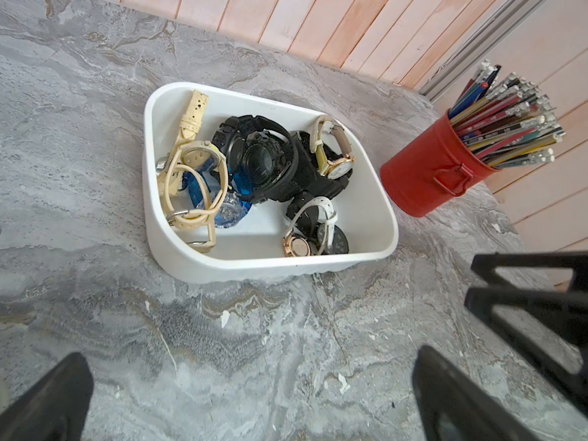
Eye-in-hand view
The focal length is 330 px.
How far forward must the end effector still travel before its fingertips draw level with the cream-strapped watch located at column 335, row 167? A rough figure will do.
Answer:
9 in
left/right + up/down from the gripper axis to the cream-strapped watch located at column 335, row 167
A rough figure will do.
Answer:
3 in right; 2 in down
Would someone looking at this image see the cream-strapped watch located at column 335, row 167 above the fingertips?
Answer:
yes
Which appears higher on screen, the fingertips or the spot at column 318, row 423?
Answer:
the fingertips
